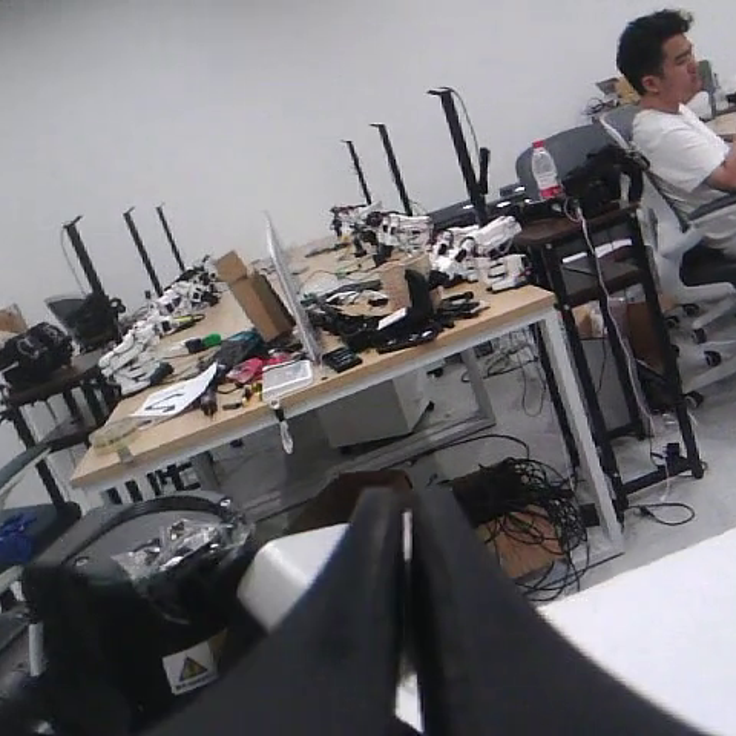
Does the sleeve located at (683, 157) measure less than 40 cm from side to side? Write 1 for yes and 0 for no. 1
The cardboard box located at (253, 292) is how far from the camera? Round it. approx. 217 cm
